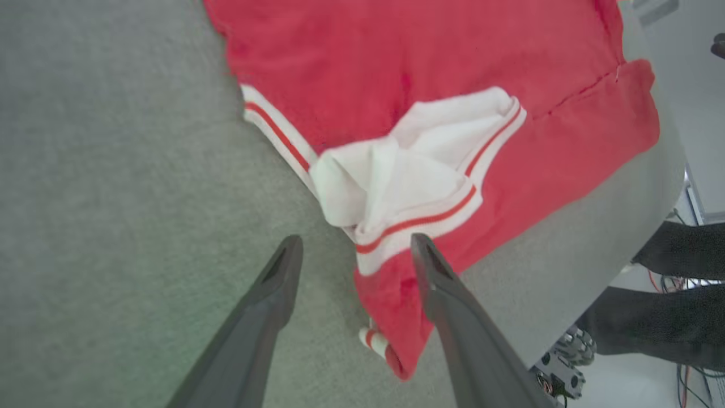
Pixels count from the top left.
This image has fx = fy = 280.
Is pixel (380, 366) nearer than 110 millimetres to the camera or not?
no
Is pixel (137, 207) nearer than 300 millimetres to the camera or not?
yes
Is pixel (247, 331) nearer than 30 millimetres to the camera or not?
no
Is pixel (562, 158) nearer than 200 millimetres to the camera or not?
no
Is pixel (295, 325) nearer than 70 millimetres to the camera or not?
no
